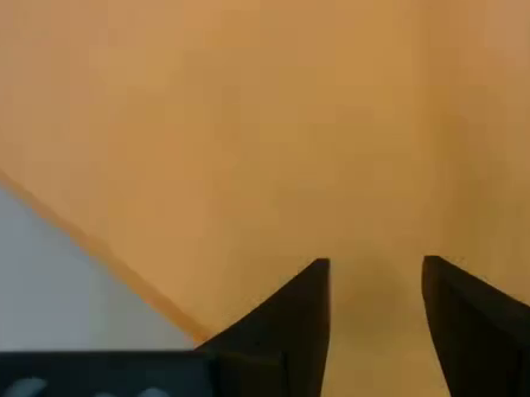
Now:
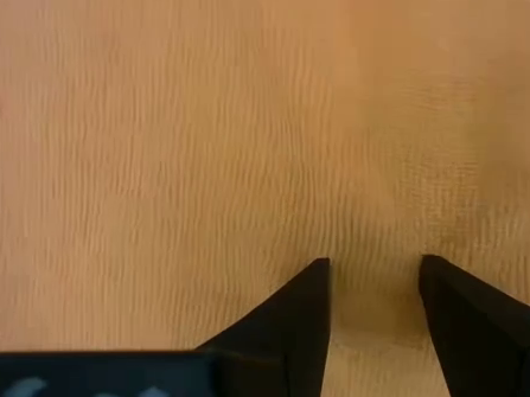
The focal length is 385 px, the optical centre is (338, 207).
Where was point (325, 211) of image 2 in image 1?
[427, 231]
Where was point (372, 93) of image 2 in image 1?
[479, 131]
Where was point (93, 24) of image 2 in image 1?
[236, 53]
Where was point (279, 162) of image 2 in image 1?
[389, 185]
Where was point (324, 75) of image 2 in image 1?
[437, 112]
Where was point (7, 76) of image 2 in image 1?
[153, 91]
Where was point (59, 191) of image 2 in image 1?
[183, 194]
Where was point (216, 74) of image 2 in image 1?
[340, 103]
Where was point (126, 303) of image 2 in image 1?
[229, 302]
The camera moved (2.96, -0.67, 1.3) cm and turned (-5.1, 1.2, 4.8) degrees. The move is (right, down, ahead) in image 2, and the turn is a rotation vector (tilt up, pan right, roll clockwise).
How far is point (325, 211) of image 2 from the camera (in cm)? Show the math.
Same point in image 1: (427, 231)
Lens distortion: small
Without the rotation = (427, 231) rotated by (5.1, -1.2, -4.8) degrees = (419, 190)
Shift in x = 419 − 325 = 94 px
Pixels from centre = 419 − 338 = 81 px
Depth = (focal length × move right − pixels from centre × move ahead) / shift = (385 × 2.96 − 81 × 1.3) / 94 = (1139.6 − 105.3) / 94 = 1034.3 / 94 = 11.0 cm
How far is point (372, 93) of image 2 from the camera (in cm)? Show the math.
Same point in image 1: (479, 131)
Lens distortion: small
Without the rotation = (479, 131) rotated by (5.1, -1.2, -4.8) degrees = (465, 84)
Shift in x = 465 − 372 = 93 px
Pixels from centre = 465 − 338 = 127 px
Depth = (focal length × move right − pixels from centre × move ahead) / shift = (385 × 2.96 − 127 × 1.3) / 93 = (1139.6 − 165.1) / 93 = 974.5 / 93 = 10.5 cm
